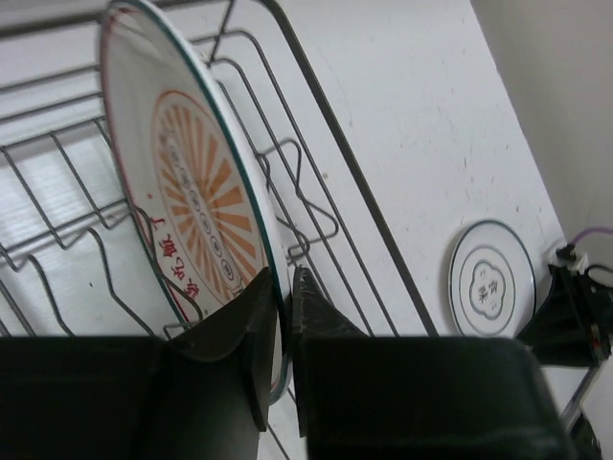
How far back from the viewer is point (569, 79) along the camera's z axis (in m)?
0.57

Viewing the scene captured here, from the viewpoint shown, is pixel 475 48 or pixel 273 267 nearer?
pixel 273 267

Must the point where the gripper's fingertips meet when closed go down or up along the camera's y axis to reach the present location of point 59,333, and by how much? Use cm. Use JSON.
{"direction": "down", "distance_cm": 5.3}

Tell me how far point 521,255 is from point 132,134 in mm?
545

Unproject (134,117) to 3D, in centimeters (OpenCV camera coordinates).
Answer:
(-8.1, -5.7, 18.4)

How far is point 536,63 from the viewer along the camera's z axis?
23.38 inches

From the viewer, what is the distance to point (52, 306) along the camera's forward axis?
0.853ft

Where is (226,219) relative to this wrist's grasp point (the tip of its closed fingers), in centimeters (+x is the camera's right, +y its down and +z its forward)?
(-2.7, -2.3, 1.7)

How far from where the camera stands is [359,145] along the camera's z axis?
416mm

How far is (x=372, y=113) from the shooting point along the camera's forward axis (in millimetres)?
430

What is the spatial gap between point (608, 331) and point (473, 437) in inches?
21.82

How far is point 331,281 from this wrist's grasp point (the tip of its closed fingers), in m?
0.23

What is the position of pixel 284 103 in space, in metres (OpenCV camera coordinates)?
(-0.014, -0.128, 0.371)

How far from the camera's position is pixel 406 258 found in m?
0.43

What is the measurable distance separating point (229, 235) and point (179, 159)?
4.3cm

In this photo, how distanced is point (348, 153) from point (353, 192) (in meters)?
0.04

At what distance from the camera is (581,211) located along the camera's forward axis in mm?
631

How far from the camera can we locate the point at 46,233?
0.858 feet

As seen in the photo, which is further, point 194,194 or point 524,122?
point 524,122

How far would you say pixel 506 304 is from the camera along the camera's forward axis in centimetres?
51.0

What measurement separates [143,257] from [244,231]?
167mm

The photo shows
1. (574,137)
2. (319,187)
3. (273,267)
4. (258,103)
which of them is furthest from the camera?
(574,137)

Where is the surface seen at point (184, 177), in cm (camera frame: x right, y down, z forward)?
(-5.5, -2.7, 18.0)

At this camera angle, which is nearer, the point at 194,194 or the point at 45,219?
the point at 194,194

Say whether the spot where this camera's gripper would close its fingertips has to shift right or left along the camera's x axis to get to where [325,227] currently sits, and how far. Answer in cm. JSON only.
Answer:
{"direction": "right", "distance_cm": 3.2}

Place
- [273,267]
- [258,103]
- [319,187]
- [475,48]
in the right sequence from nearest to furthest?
1. [273,267]
2. [258,103]
3. [319,187]
4. [475,48]

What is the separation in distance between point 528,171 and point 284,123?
425mm
